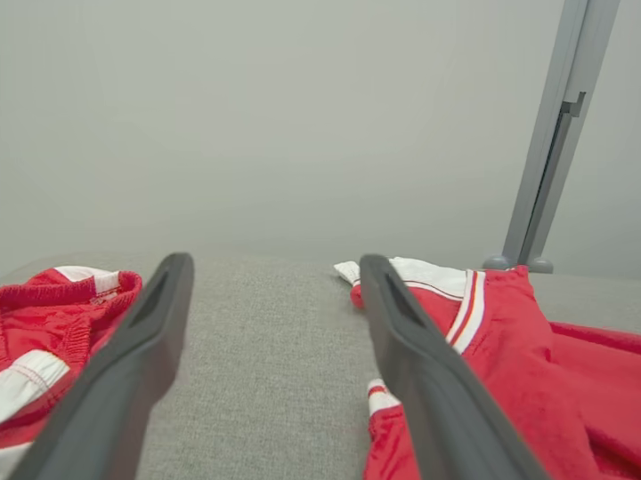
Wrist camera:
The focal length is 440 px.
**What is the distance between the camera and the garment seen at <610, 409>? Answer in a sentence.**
Along the camera's viewing axis, the garment seen at <610, 409> is 0.256 meters out.

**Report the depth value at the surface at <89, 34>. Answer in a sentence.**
Along the camera's viewing axis, the surface at <89, 34> is 0.619 meters out.

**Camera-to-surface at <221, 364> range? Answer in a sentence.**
In camera coordinates, the surface at <221, 364> has a depth of 0.291 meters.

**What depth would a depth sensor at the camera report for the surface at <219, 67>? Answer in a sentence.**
The photo places the surface at <219, 67> at a depth of 0.632 meters.

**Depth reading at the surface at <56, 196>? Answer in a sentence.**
The scene depth at the surface at <56, 196> is 0.737 meters.

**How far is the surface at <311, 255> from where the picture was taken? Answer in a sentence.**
The surface at <311, 255> has a depth from the camera of 0.751 meters.

